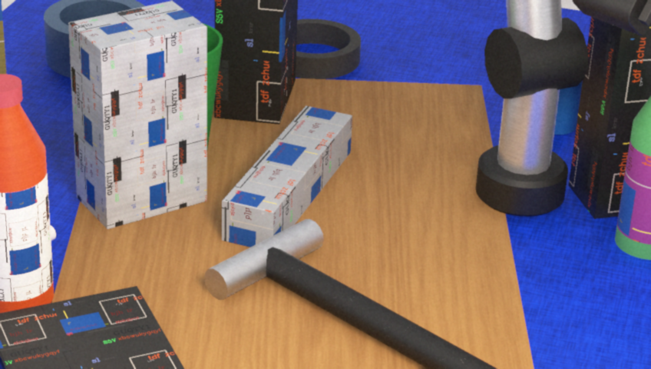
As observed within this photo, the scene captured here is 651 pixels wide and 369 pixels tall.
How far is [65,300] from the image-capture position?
120.1cm

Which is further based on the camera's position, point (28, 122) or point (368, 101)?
point (368, 101)

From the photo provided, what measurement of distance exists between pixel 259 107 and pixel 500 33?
28.2 cm

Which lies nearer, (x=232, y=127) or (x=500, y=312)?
(x=500, y=312)

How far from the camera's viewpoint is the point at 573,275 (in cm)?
128.1

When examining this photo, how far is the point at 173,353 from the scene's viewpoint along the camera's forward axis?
1147mm

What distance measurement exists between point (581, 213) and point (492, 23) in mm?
409

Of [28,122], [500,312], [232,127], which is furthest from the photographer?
[232,127]

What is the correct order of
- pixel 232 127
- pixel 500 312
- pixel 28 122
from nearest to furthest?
1. pixel 28 122
2. pixel 500 312
3. pixel 232 127

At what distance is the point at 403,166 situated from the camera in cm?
142.6

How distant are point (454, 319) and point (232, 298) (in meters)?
0.176

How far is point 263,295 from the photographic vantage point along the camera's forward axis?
48.58 inches

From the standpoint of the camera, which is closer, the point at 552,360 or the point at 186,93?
the point at 552,360

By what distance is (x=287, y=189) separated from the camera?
4.270 ft

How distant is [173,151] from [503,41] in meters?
0.293

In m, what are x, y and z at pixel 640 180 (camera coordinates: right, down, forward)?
(0.260, -0.003, 1.277)

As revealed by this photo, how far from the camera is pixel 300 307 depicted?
122.1 cm

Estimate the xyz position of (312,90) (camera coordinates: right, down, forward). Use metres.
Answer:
(-0.014, -0.094, 1.555)

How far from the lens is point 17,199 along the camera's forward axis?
3.754 ft

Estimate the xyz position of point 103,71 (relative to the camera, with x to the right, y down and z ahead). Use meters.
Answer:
(-0.178, -0.090, 1.237)

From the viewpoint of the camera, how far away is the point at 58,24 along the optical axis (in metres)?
1.554

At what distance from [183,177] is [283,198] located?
0.324 feet

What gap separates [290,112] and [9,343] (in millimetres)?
453
